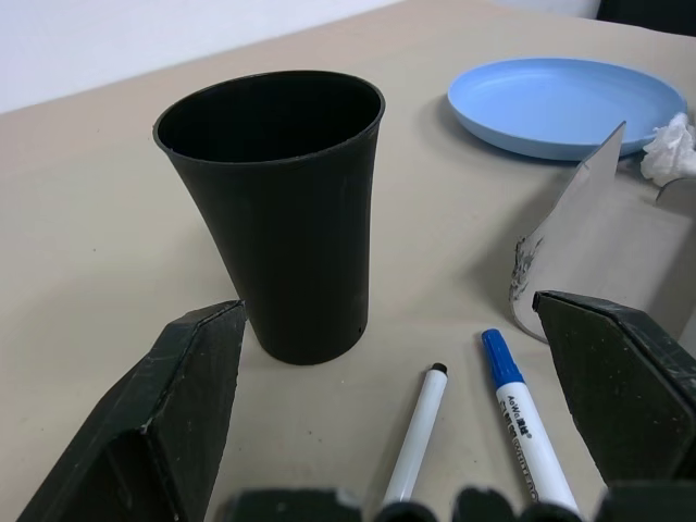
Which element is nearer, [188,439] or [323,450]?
[188,439]

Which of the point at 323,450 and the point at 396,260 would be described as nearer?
the point at 323,450

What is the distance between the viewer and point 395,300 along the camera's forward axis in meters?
0.227

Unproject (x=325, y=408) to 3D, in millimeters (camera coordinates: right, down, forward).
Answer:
(-10, 63, 185)

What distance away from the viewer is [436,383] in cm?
18.1

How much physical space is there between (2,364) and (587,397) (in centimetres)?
25.8

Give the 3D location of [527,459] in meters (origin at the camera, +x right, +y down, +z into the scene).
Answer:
(0.066, 0.072, 0.155)

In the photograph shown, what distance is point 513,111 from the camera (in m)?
0.386

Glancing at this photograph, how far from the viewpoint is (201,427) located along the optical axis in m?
0.072

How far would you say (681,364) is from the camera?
0.211ft

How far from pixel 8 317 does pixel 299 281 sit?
185 millimetres

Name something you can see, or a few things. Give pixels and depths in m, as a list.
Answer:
- tall matte black plastic cup (278, 208): 0.142 m
- black cap (439, 368): 0.187 m
- blue cap (501, 358): 0.190 m

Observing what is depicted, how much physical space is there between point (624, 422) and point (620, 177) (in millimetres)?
279

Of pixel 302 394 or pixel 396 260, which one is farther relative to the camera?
pixel 396 260

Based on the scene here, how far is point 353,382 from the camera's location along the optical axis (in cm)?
19.3

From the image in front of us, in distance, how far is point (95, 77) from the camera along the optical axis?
0.533 meters

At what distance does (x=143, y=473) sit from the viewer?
0.059m

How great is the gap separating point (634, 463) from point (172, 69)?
618mm
